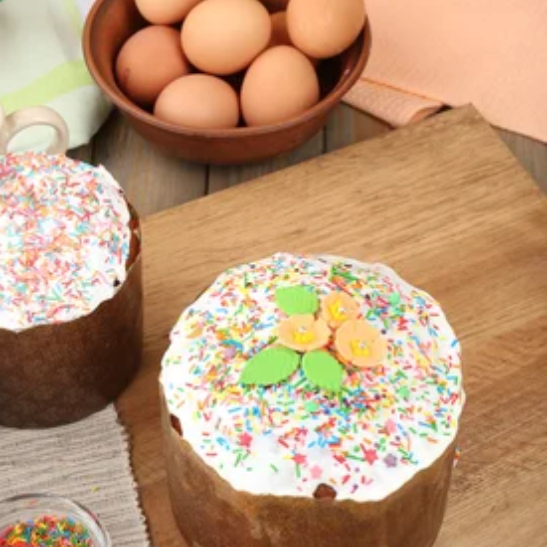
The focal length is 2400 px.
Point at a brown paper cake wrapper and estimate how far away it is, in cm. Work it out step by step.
Pixel: (303, 532)
Opposite edges: (174, 514), (432, 544)
Span in the image = √((432 − 174)² + (544 − 514)²) = 260 px
Real span ≈ 12.2 cm
Distance from the camera = focal length × real span / span in the image = 2400 × 12.2 / 260 = 112.6 cm
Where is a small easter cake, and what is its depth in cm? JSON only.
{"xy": [313, 428], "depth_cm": 109.5}
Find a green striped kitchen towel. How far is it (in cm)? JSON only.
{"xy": [32, 24], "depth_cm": 142.2}
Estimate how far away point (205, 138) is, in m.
1.295
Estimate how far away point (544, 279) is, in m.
1.267
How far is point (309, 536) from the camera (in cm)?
111.6
